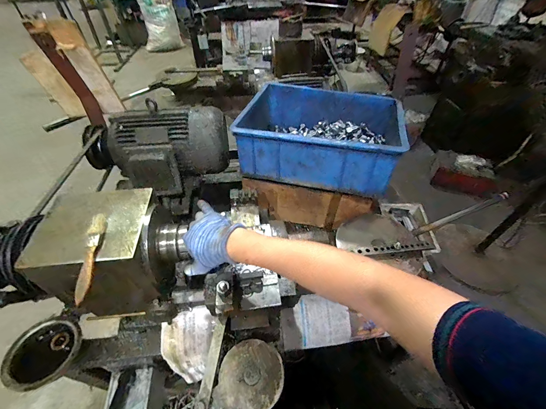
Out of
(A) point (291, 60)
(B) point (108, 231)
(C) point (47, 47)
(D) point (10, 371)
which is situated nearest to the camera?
(B) point (108, 231)

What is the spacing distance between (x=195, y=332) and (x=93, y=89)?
0.784 meters

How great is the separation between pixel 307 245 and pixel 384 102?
2.005 feet

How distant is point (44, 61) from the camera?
742 mm

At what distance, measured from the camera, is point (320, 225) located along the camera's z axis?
79.4cm

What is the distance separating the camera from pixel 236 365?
1.356 ft

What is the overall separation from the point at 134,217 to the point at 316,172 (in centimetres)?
40.6

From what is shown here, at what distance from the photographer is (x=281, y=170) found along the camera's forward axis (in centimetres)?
66.6

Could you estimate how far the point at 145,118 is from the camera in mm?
702

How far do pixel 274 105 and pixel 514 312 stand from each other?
62.50 inches

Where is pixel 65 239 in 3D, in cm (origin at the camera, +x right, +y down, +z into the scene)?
(-33.9, 5.7, 42.8)

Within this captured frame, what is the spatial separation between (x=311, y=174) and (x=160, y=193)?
0.402 meters

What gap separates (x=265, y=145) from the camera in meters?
0.625

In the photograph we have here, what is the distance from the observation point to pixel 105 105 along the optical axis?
858mm

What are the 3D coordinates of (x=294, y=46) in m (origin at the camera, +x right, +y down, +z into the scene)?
(0.093, -0.694, 1.151)

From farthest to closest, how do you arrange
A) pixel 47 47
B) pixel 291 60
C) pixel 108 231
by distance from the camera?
pixel 291 60, pixel 47 47, pixel 108 231

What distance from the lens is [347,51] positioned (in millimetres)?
1229

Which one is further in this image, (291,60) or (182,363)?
(291,60)

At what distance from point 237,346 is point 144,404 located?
320mm

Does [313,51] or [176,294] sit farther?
[313,51]

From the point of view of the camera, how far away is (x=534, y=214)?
1655 mm

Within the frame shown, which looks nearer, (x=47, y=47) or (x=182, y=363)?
(x=182, y=363)

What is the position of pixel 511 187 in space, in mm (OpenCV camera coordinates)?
(1842, -134, 2023)
